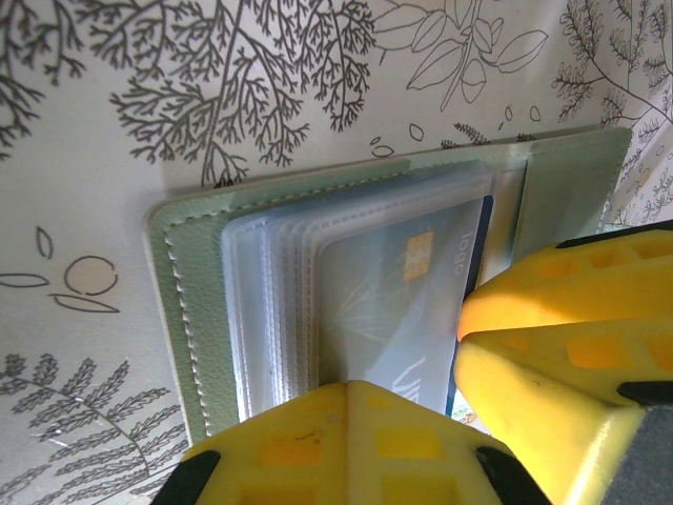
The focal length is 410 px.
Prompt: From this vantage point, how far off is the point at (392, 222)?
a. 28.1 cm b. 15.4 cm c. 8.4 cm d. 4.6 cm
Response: c

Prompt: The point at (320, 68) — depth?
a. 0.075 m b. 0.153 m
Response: a

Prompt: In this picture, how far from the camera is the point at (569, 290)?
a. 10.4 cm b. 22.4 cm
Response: a

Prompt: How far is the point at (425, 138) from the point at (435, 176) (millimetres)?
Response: 10 mm.

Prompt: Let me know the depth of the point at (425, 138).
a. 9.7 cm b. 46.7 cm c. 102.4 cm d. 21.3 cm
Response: a

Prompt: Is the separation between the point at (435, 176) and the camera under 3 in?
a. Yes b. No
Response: b

